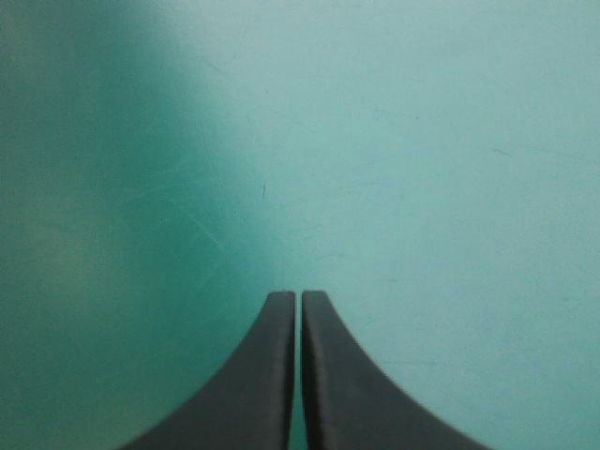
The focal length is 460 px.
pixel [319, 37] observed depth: 0.26 m.
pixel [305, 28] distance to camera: 0.26 m.
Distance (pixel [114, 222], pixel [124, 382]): 0.07 m.
